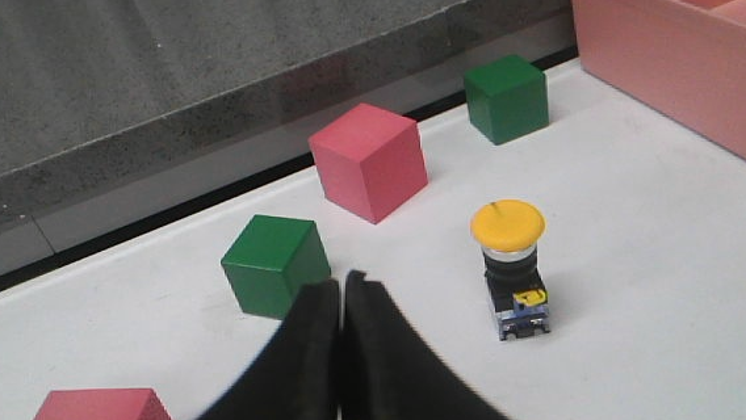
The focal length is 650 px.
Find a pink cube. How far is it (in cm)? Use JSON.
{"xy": [369, 158], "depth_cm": 45.7}
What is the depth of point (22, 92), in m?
0.61
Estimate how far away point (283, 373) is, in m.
0.08
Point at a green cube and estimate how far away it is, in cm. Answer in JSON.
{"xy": [276, 256], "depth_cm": 40.9}
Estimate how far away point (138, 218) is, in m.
0.55
